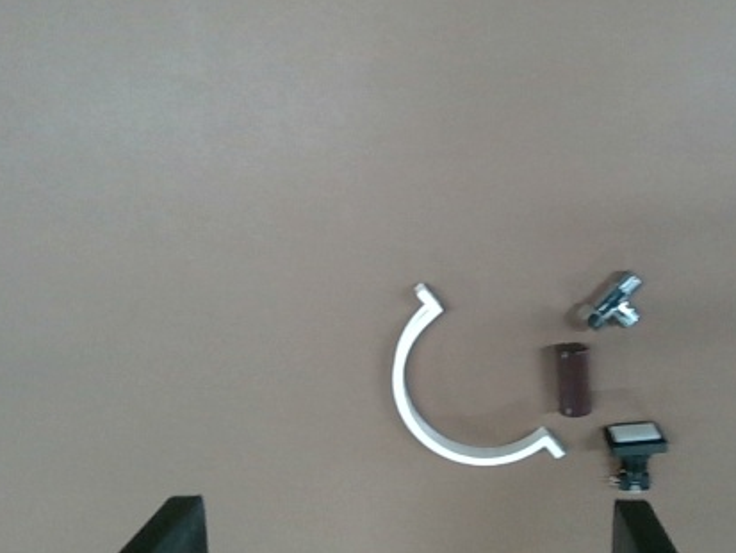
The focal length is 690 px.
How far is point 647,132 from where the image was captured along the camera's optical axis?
569 millimetres

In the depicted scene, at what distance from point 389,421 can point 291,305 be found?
5.47 inches

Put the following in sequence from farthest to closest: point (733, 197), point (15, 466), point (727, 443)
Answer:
point (15, 466)
point (727, 443)
point (733, 197)

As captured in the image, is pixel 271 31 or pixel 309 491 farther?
pixel 309 491

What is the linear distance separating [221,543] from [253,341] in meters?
0.204

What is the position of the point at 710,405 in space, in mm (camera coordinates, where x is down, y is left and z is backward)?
(121, -318, -608)

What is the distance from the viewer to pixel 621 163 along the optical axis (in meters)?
0.576

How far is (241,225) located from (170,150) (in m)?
0.086

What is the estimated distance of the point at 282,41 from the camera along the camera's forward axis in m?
0.584

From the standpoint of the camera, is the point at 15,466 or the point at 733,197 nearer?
the point at 733,197

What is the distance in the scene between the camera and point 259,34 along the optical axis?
23.04 inches

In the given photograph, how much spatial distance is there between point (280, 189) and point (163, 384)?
20.9 cm

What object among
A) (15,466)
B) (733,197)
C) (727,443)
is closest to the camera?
(733,197)

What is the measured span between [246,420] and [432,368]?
0.581 ft

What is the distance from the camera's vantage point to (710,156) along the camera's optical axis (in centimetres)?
56.7

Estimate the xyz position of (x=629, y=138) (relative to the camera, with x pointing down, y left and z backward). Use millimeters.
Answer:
(-119, -225, -571)

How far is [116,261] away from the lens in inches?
24.95

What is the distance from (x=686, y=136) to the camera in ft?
1.857

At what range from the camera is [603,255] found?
59.2 cm

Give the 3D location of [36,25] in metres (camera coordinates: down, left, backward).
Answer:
(-0.206, 0.270, -0.601)

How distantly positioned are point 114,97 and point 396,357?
1.061 feet

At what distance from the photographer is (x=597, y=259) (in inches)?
23.34

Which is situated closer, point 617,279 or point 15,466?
point 617,279
